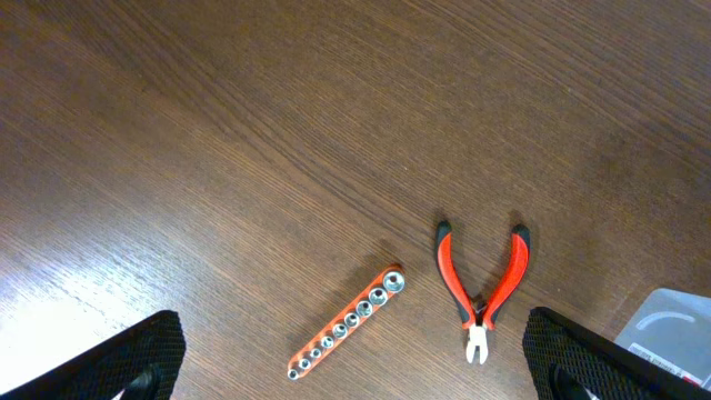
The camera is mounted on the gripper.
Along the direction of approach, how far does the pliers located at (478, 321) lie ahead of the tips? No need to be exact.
Around 14 cm.
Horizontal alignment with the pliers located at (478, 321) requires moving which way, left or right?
Right.
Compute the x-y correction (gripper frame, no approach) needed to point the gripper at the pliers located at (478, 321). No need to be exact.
9 cm to the right / 13 cm down.
